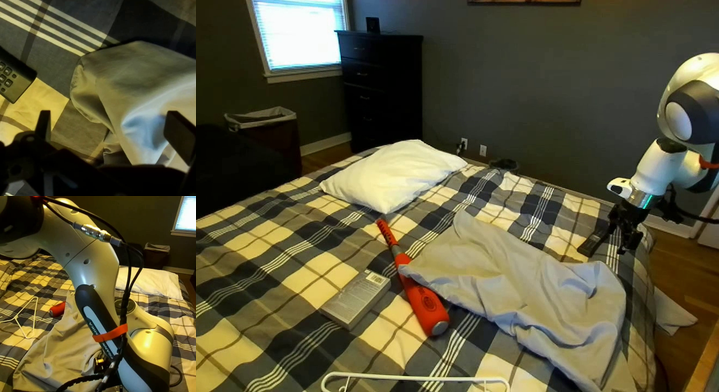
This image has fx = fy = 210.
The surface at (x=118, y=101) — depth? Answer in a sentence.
The photo places the surface at (x=118, y=101) at a depth of 25.4 cm.
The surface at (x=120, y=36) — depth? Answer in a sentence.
The photo places the surface at (x=120, y=36) at a depth of 26.2 cm.
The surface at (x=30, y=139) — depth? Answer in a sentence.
The photo places the surface at (x=30, y=139) at a depth of 11.0 cm.
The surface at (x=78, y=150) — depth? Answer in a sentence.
The photo places the surface at (x=78, y=150) at a depth of 32.7 cm.
